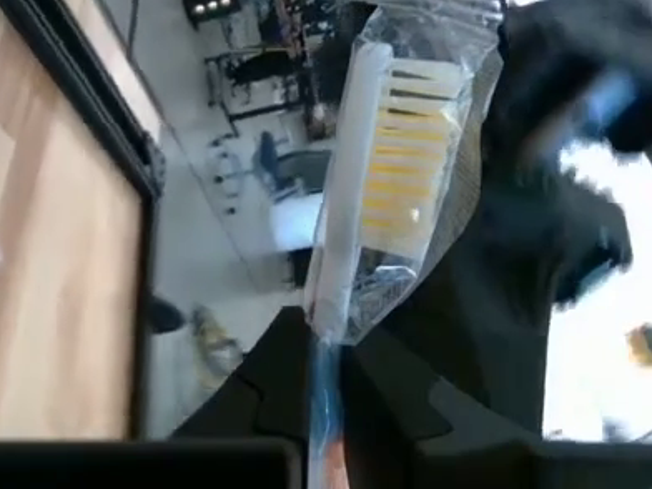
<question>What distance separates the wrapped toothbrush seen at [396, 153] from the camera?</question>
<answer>Close to 0.097m.</answer>
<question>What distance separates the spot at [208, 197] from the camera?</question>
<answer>Close to 4.351m.</answer>
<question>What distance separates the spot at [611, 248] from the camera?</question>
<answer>Close to 0.229m.</answer>
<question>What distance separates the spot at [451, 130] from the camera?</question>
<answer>Close to 0.097m.</answer>
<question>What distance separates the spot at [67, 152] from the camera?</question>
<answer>Close to 0.490m.</answer>
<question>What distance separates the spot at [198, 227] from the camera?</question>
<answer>Close to 3.940m.</answer>
